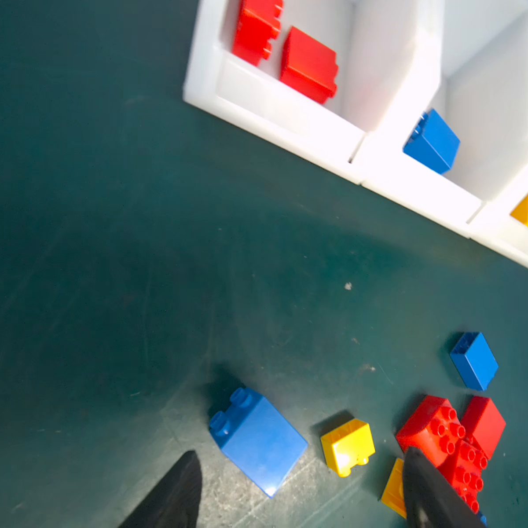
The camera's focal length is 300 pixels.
Tell me the sideways distance I'd have to cover to line up with the blue brick at pixel <259, 438>. [cm]
Answer:
left 2 centimeters
From fingertips to the small yellow brick at pixel <347, 446>, what's the distance, in cm?
Answer:
around 11 centimeters
How far must I push the gripper forward so the fingertips line up with the blue brick at pixel <259, 438>, in cm?
Answer:
around 4 centimeters
